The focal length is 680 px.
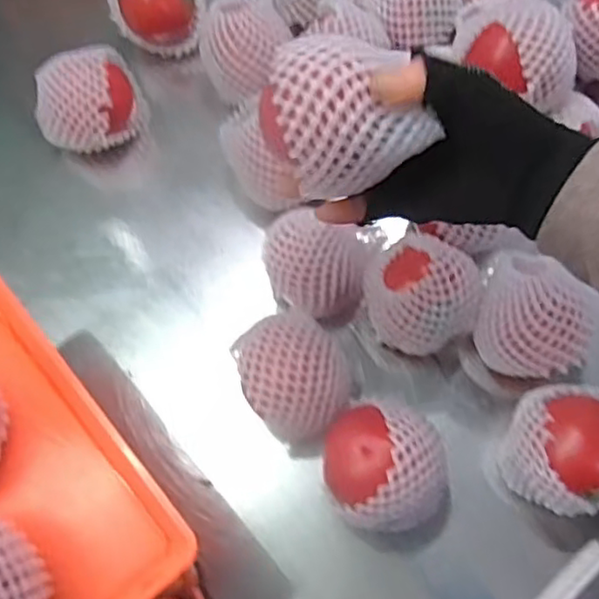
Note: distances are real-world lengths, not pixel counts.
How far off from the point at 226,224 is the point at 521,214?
11.27 inches

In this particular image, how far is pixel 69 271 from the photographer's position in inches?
22.70

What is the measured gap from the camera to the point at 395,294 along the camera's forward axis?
1.543 ft

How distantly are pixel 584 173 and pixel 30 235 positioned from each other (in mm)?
455

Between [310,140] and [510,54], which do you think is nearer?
[310,140]

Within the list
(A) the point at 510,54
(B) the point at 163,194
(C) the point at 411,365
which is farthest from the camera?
(B) the point at 163,194

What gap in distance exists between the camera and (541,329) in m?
0.465

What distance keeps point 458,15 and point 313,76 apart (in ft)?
0.949

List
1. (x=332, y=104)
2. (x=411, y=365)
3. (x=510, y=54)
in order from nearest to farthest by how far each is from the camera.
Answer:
(x=332, y=104) < (x=510, y=54) < (x=411, y=365)

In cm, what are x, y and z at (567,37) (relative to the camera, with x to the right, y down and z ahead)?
(19.1, -18.6, 48.0)

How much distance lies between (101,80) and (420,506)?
1.346ft

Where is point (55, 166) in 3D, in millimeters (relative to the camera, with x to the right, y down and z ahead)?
(-223, -121, 628)

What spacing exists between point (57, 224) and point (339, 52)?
353 mm

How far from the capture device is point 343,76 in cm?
33.0

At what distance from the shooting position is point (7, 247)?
0.592 m

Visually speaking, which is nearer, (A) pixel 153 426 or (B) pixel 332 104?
(B) pixel 332 104

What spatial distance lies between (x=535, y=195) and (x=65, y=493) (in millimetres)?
335

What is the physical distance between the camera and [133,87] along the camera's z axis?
0.610 meters

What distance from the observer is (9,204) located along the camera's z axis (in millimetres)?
616

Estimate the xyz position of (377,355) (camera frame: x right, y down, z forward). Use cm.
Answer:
(6.1, 4.4, 53.2)

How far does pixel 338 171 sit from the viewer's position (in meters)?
0.345

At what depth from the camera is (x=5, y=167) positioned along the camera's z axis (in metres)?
0.639

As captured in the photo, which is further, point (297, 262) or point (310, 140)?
point (297, 262)
